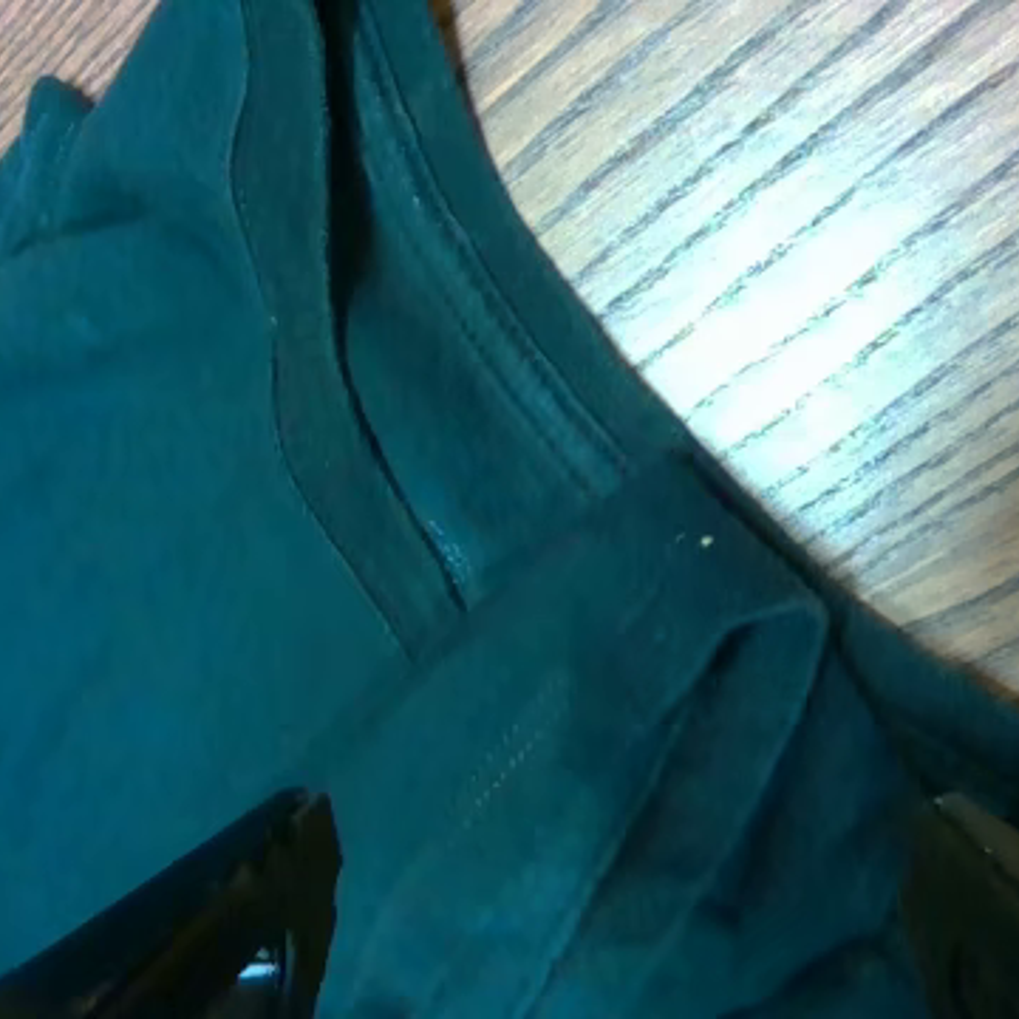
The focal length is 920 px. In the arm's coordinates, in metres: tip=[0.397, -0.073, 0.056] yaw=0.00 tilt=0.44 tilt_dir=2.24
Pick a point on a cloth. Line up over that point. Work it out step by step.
Cloth: pixel (244, 519)
Where the gripper would land: (716, 688)
Gap right in the picture ≈ -0.095 m
Gap up in the picture ≈ 0.023 m
Picture right, in the arm's axes = (cos(yaw), sin(yaw)) = (cos(0.00), sin(0.00)) = (1.000, 0.000)
Picture up, in the arm's axes = (-sin(yaw), cos(yaw)) = (0.000, 1.000)
Move = gap right × picture right + gap up × picture up = -0.095 × (1.000, 0.000) + 0.023 × (0.000, 1.000) = (-0.095, 0.023) m
Goal = tip + move = (0.397, -0.073) + (-0.095, 0.023) = (0.302, -0.050) m
Length of the move = √((-0.095)² + 0.023²) = 0.098 m
Lined up before the move (within 0.02 m)? 0.098 ≥ 0.02, so no
